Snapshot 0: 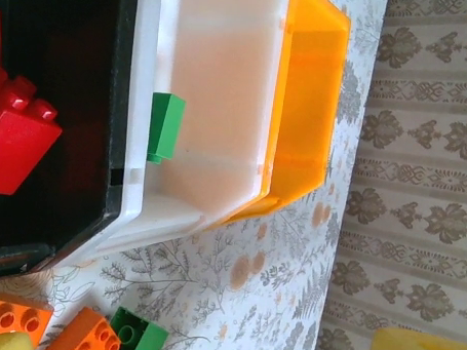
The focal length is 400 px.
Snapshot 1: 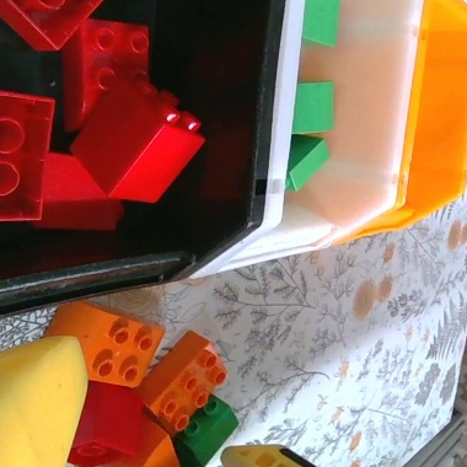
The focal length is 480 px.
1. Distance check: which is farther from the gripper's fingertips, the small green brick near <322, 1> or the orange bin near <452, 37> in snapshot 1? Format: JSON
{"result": "orange bin"}
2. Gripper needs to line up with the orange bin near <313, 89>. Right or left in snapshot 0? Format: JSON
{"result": "right"}
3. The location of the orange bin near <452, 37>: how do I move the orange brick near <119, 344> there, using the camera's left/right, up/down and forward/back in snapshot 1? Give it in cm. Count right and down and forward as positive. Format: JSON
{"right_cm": 21.2, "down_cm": -19.0, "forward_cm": 14.1}
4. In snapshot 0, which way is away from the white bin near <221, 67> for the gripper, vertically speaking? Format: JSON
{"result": "down"}
